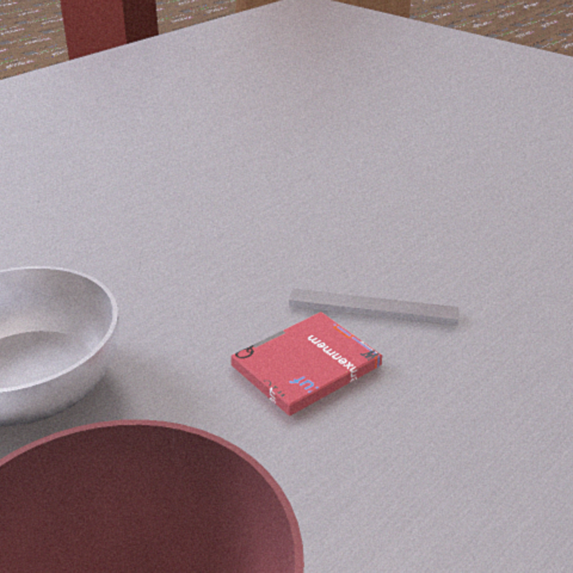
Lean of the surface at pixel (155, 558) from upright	31°
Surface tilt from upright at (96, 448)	11°
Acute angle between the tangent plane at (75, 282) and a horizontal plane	87°
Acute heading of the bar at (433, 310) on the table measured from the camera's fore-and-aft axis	79°
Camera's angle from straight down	56°
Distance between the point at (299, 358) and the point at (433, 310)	0.09 m
